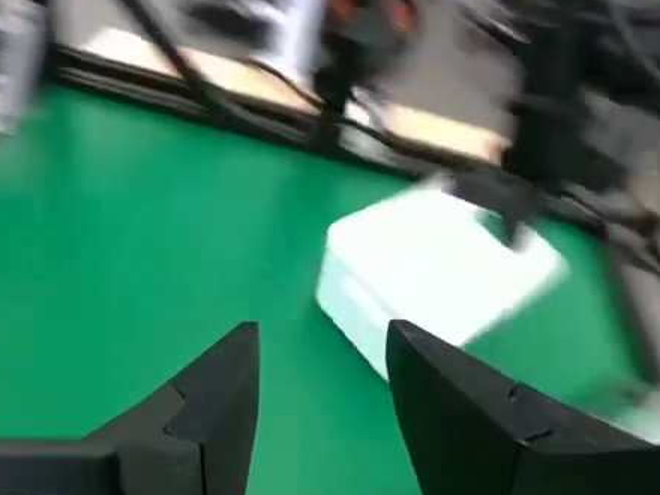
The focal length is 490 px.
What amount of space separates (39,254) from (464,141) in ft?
1.83

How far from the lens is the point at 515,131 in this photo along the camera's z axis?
1.425 feet

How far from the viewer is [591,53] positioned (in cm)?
37.9

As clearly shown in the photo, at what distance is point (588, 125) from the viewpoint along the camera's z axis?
40.4 cm

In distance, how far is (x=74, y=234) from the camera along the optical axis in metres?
0.44

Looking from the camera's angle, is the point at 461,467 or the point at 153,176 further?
the point at 153,176

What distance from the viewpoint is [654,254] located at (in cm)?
64.4

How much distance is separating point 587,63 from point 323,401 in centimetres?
32.8

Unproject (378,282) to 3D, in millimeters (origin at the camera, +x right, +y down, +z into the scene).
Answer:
(37, 28, 387)

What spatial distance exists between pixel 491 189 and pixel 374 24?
233 mm

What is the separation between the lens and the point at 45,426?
322mm

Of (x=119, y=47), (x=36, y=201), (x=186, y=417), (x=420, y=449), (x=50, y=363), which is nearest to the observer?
(x=186, y=417)

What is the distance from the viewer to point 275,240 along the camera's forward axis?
1.654ft

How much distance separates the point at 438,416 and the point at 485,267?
1.176ft

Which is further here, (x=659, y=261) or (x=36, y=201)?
(x=659, y=261)

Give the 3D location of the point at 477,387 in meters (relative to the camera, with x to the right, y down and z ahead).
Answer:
(0.022, 0.021, 0.074)

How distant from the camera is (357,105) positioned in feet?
2.07

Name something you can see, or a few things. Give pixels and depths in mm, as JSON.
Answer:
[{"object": "white basket", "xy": [438, 276], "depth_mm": 403}]
